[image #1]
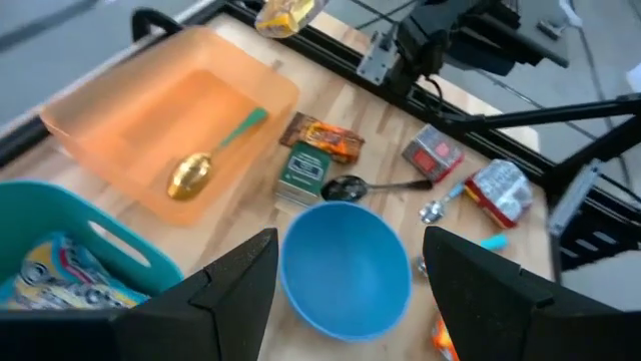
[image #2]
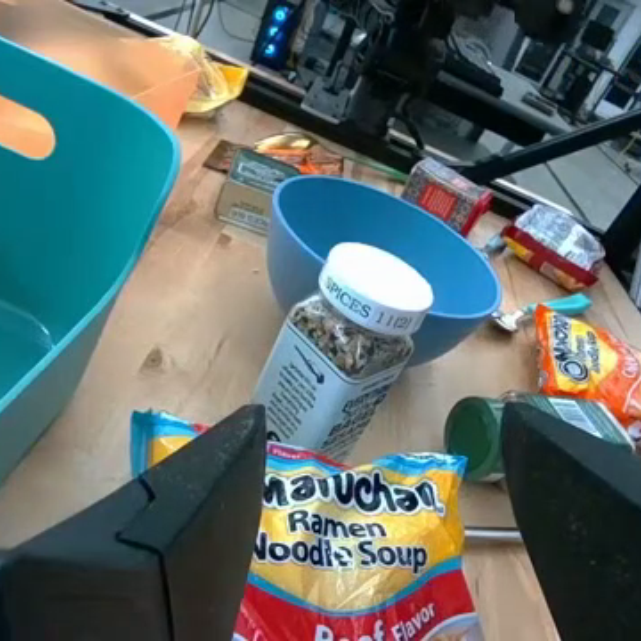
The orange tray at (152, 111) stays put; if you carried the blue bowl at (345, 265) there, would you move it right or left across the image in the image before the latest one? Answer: left
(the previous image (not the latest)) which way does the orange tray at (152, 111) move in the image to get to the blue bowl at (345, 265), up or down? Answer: down
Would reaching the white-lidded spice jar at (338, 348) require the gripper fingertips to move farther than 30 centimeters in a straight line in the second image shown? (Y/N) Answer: N
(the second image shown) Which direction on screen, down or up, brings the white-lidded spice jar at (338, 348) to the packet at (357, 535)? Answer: down
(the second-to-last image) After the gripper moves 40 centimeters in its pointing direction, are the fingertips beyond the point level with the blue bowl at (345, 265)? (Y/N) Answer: Y
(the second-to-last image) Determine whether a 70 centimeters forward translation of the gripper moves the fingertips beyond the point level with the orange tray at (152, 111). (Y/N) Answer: Y
